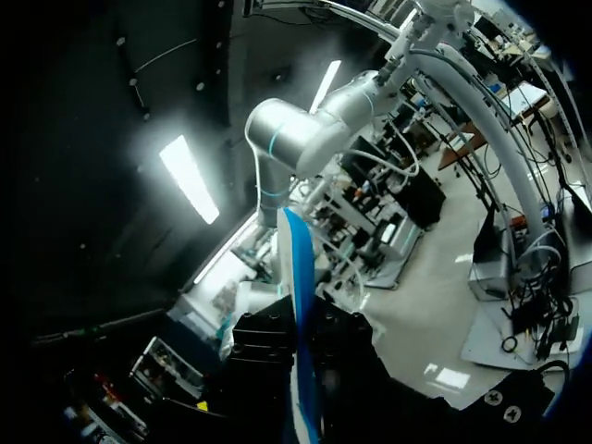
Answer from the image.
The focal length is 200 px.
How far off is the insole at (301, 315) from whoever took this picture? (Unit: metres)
Roughly 0.089 m from the viewpoint.

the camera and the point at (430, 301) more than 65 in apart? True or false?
False.

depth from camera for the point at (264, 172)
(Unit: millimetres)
It's 457 mm away.

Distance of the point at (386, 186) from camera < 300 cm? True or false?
True.

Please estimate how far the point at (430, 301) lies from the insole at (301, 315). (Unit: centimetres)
~147.9 cm

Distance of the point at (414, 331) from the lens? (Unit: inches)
About 40.7 in.

